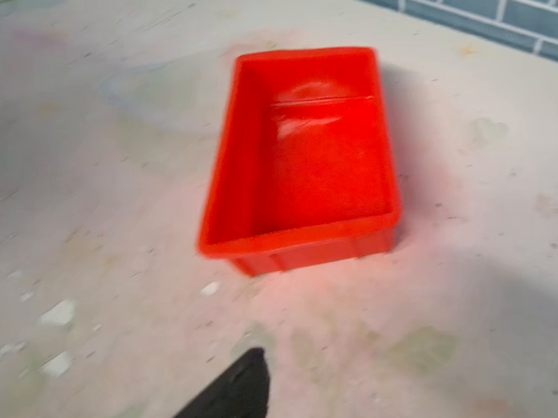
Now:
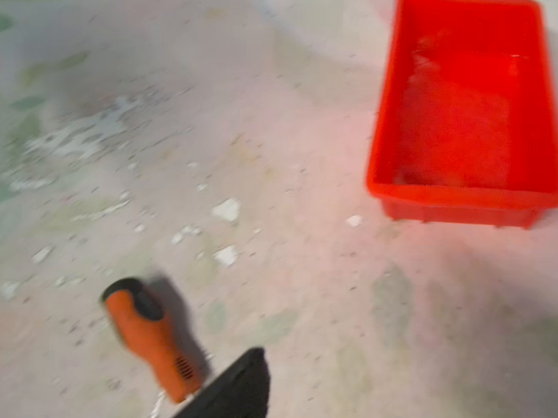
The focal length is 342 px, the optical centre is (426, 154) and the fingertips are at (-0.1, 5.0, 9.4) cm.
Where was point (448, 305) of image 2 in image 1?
[313, 348]
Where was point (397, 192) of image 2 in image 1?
[233, 248]
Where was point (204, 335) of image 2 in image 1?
out of view
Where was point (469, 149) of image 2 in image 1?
[325, 190]
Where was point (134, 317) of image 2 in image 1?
out of view
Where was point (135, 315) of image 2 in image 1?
out of view
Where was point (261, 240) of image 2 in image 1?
[101, 336]
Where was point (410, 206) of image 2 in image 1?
[257, 259]
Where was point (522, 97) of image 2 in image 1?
[370, 132]
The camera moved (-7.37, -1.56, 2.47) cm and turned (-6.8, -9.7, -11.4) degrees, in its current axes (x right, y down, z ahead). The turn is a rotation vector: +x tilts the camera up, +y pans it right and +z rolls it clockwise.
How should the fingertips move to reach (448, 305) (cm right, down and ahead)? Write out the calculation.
Match in image 1: (313, 348)
Lens distortion: small
Corrected for the turn = (313, 348) rotated by (6.8, 9.7, 11.4) degrees = (350, 273)
Parallax in x = 350 - 448 = -98 px
Pixels from centre = 350 - 426 = -76 px
Depth = (focal length * move right - pixels from centre * move ahead) / parallax = (342 * (-7.37) - (-76) * 2.47) / (-98) = (-2520.54 - (-187.72)) / (-98) = -2332.82 / (-98) = 23.8 cm
Right of the camera: about 1.5 cm
Down from the camera: about 9.8 cm
Offset = (right, down, depth) - fingertips = (1.5, 9.8, 23.8) - (-0.1, 5.0, 9.4) = (1.6, 4.8, 14.4) cm
Between the fingers? no
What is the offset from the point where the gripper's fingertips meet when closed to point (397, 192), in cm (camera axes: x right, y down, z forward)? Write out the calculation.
Match in image 1: (233, 248)
Lens distortion: small
Corrected for the turn = (233, 248) rotated by (6.8, 9.7, 11.4) degrees = (297, 170)
Parallax in x = 297 - 397 = -100 px
Pixels from centre = 297 - 426 = -129 px
Depth = (focal length * move right - pixels from centre * move ahead) / parallax = (342 * (-7.37) - (-129) * 2.47) / (-100) = (-2520.54 - (-318.63)) / (-100) = -2201.91 / (-100) = 22.0 cm
Right of the camera = (x - centre x) * depth / focal length = (397 - 426) * 22.0 / 342 = -1.9 cm
Down from the camera = (y - centre y) * depth / focal length = (192 - 154) * 22.0 / 342 = 2.4 cm
Offset = (right, down, depth) - fingertips = (-1.9, 2.4, 22.0) - (-0.1, 5.0, 9.4) = (-1.8, -2.6, 12.6) cm
Between the fingers? no
